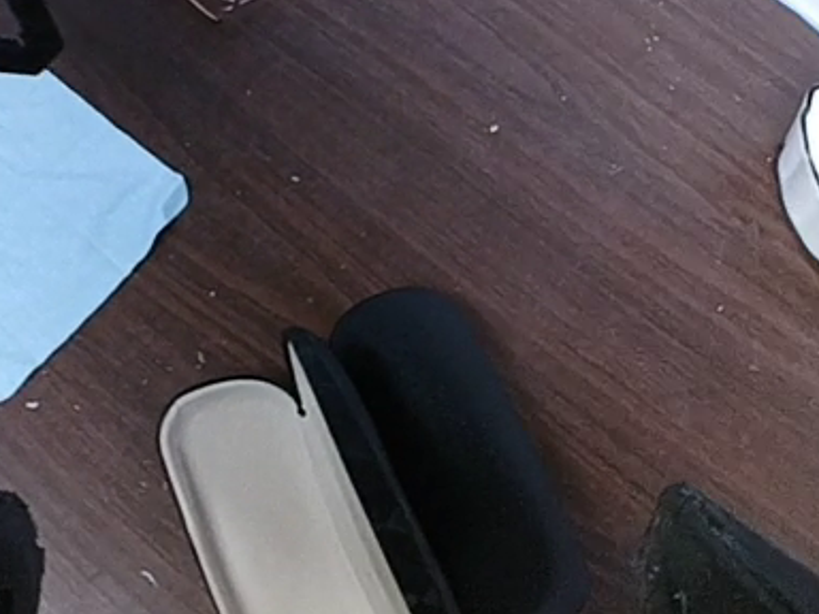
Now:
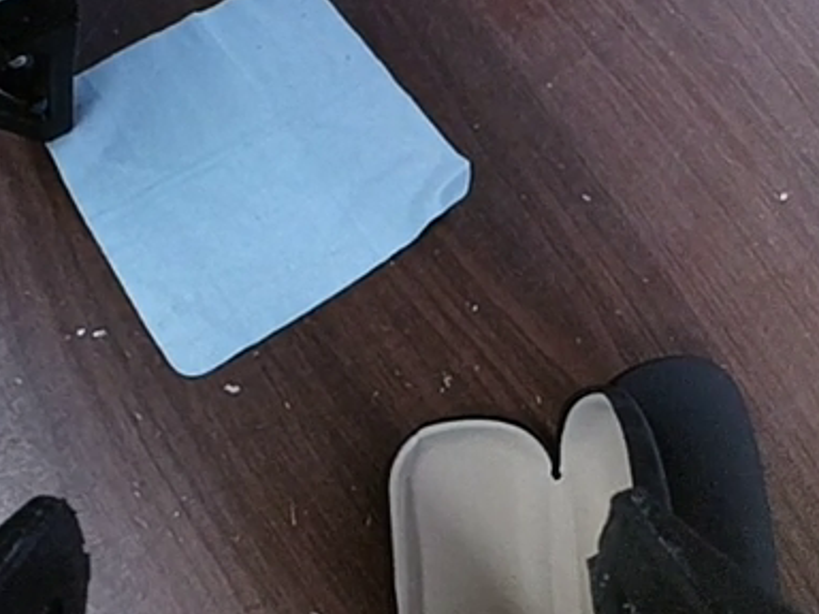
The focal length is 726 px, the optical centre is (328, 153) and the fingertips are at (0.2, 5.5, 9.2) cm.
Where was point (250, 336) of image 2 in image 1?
[36, 360]
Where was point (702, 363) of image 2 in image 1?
[423, 290]
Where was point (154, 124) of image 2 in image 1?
out of view
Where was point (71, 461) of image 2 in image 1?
out of view
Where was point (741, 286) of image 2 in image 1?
[461, 217]
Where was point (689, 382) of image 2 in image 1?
[402, 306]
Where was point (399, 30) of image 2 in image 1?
[112, 82]
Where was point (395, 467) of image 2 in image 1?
[163, 435]
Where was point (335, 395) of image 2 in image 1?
[113, 391]
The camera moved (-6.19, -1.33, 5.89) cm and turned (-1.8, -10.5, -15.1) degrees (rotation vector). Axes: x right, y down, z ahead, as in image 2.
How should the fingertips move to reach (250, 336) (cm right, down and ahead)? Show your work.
In image 1: (36, 360)
Lens distortion: too large to triangulate
Depth by eye ≈ 24.8 cm
Right of the camera ≈ -2.7 cm
Down from the camera ≈ 6.4 cm
From the fingertips = (right, down, depth) - fingertips = (-2.7, 6.4, 24.8) - (0.2, 5.5, 9.2) = (-2.9, 0.9, 15.6) cm
If I closed now, would that point be between the fingertips? no
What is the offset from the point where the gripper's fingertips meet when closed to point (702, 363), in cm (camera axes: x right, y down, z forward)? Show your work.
In image 1: (423, 290)
Lens distortion: too large to triangulate
Depth by eye ≈ 23.2 cm
Right of the camera ≈ 13.6 cm
Down from the camera ≈ 7.7 cm
From the fingertips = (right, down, depth) - fingertips = (13.6, 7.7, 23.2) - (0.2, 5.5, 9.2) = (13.4, 2.2, 14.0) cm
If I closed now, would that point be between the fingertips? no
